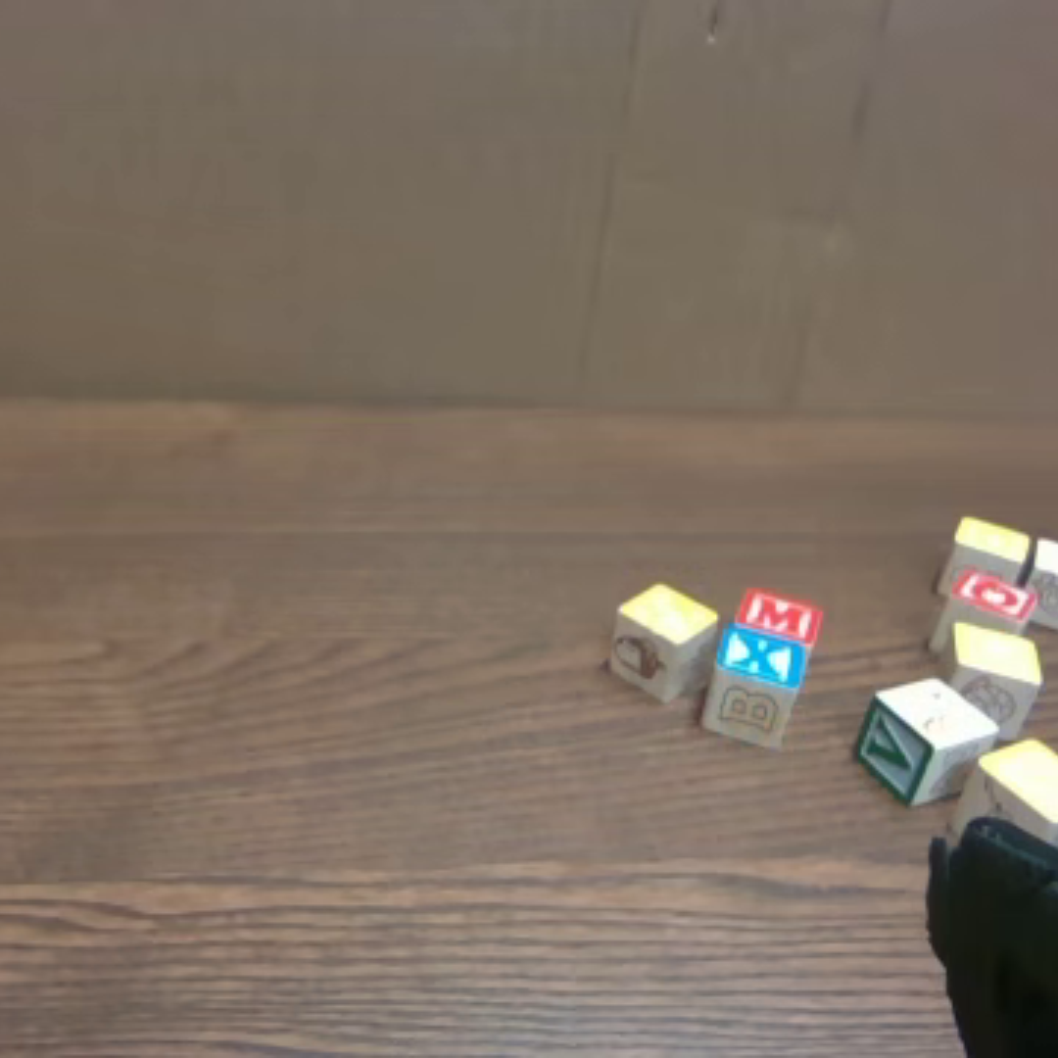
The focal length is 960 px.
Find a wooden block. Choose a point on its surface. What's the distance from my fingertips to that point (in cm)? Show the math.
Where the fingertips would meet: at (428, 869), depth ≈ 9.5 cm
Wooden block: at (927, 733), depth ≈ 32.5 cm
Ahead = object depth − fingertip depth = 32.5 − 9.5 = 23.0 cm
Right of the fingertips ≈ 16.8 cm
Down from the fingertips ≈ 3.6 cm
Distance = √(ahead² + right² + down²) = √(23.0² + 16.8² + 3.6²) = 28.7 cm
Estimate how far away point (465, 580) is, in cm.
44.0
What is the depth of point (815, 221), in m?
0.578
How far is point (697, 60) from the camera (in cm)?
52.7
